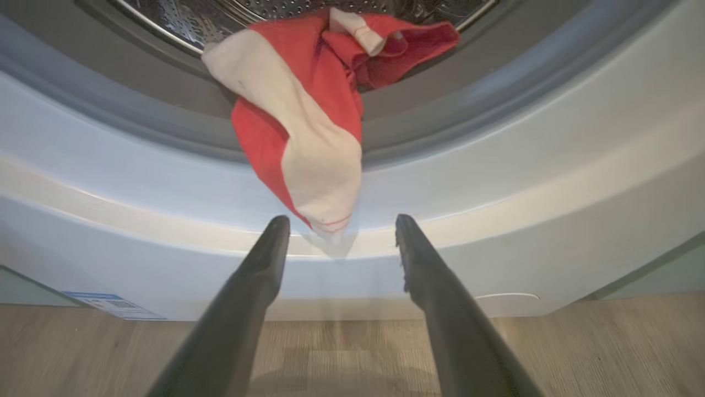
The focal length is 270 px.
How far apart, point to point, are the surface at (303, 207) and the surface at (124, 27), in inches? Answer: 6.6 inches.
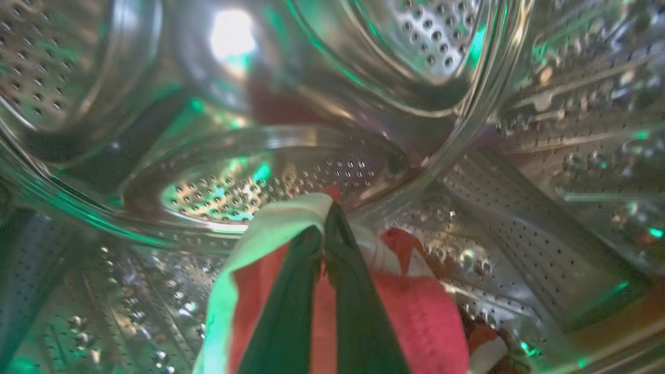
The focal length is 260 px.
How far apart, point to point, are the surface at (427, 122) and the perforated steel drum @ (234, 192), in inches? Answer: 9.4 inches.
